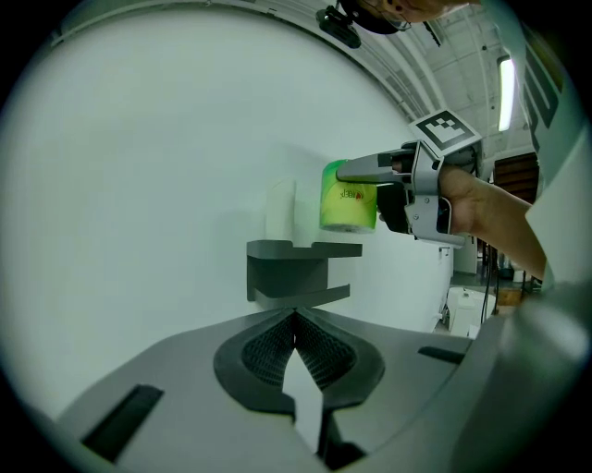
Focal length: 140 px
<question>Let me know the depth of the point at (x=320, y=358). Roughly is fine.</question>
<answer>around 7 cm</answer>
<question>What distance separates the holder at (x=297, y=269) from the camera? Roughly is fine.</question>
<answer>around 25 cm</answer>
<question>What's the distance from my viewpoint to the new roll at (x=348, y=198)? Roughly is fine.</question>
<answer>around 18 cm</answer>
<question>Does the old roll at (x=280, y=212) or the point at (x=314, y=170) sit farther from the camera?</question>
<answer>the point at (x=314, y=170)</answer>
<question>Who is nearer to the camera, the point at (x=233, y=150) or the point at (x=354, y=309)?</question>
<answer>the point at (x=233, y=150)</answer>
